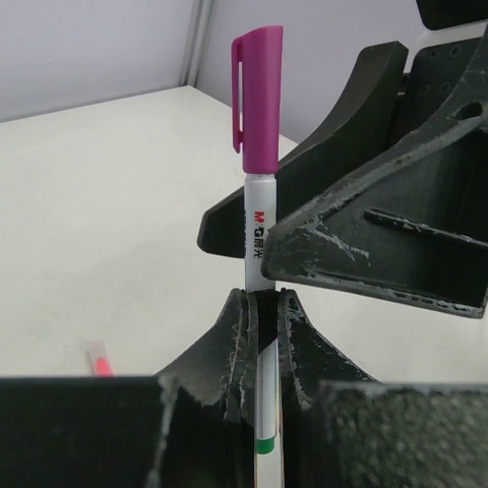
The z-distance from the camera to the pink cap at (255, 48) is 12.6 cm.
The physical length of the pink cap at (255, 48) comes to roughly 4.1 cm.
